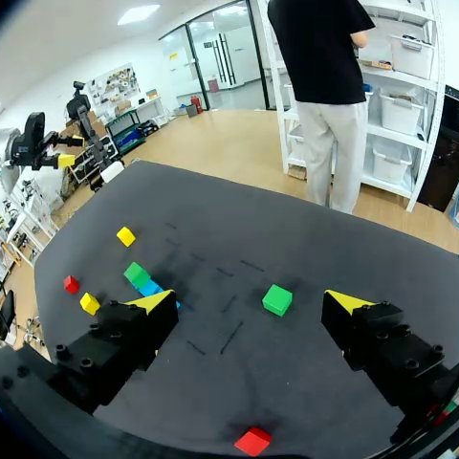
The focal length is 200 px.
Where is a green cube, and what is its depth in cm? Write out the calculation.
Position in the image: (276, 300)
Edge pixels: (271, 312), (283, 288)
Apparent span = sqrt((283 - 271)^2 + (312 - 288)^2) = 27 px
Actual span ≈ 3.6 cm
Depth = focal length * actual span / apparent span = 200 * 3.6 / 27 = 26.7 cm
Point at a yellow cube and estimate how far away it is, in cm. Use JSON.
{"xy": [126, 236], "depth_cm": 39.9}
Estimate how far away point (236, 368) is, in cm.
21.8
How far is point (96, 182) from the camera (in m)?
2.106
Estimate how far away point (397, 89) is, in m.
0.983
